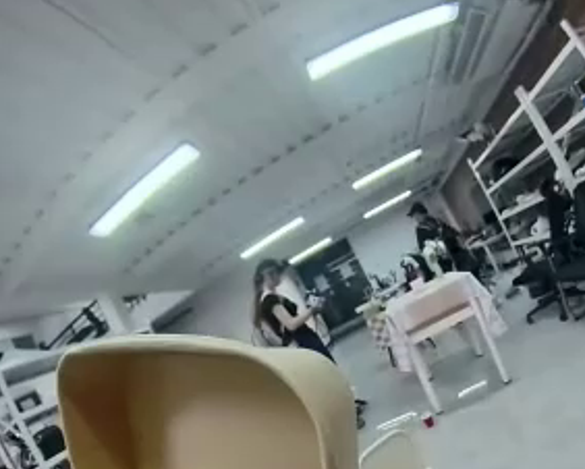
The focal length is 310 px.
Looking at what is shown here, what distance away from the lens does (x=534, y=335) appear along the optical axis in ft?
6.288

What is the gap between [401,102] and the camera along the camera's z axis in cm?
371.0

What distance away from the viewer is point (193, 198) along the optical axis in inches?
142.51

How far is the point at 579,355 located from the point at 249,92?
3.007m

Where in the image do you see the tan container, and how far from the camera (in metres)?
(200, 428), 0.134 metres

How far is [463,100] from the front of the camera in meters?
4.070

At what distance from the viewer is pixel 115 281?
13.175ft

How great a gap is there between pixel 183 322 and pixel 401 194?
14.032 ft

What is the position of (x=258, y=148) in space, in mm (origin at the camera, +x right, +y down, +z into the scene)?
(-356, -894, 3393)

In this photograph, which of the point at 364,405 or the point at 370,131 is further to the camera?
the point at 370,131

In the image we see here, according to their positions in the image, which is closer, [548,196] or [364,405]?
[548,196]

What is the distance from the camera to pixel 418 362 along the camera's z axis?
1720mm

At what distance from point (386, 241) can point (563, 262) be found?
130.29 inches

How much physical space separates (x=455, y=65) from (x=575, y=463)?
3670mm

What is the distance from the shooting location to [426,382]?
169.3cm

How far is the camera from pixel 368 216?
17.616 ft

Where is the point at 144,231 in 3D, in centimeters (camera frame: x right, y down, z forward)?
(-169.5, -9.1, 360.2)

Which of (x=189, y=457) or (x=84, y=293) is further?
(x=84, y=293)
